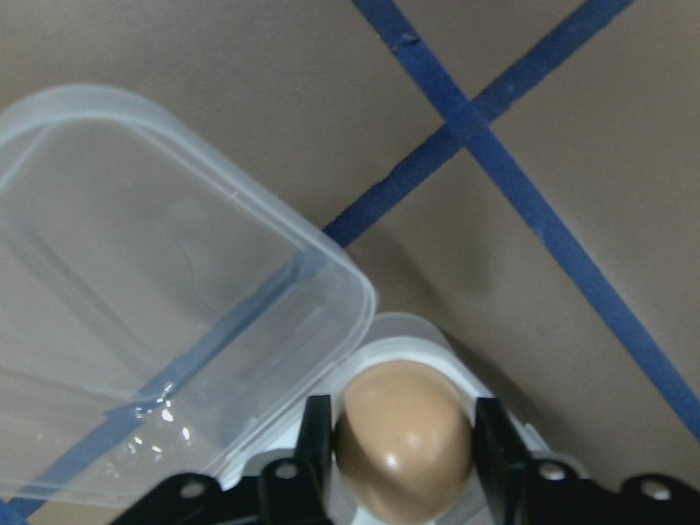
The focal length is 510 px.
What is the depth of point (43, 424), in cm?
19.3
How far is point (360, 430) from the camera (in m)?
0.14
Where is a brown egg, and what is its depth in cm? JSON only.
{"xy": [401, 429], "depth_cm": 13.5}
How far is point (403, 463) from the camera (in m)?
0.13
